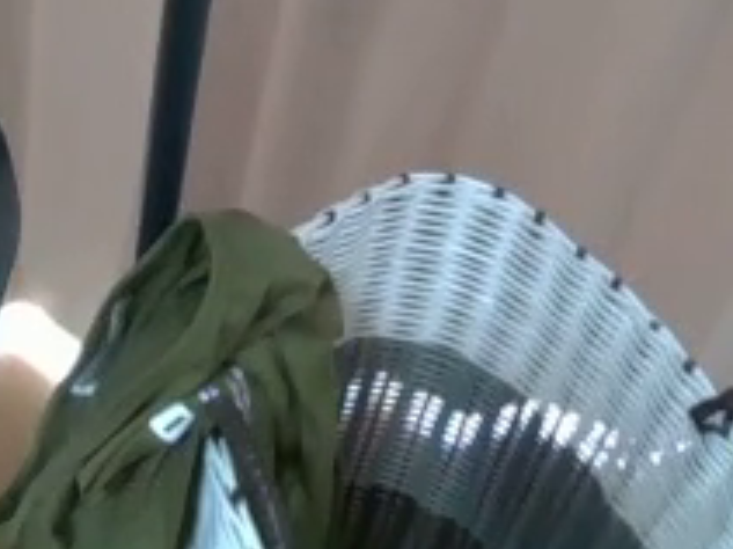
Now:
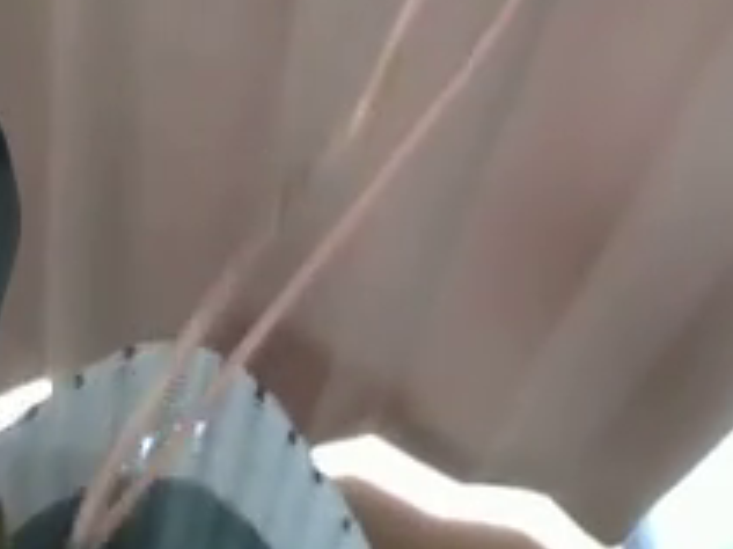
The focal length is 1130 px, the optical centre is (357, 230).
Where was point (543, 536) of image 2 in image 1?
out of view
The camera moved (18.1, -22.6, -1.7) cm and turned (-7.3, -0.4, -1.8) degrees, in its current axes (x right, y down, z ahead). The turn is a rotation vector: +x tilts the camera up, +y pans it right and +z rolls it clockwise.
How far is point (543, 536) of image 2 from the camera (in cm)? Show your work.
In image 1: out of view, so can't triangulate
Estimated depth ≈ 118.8 cm
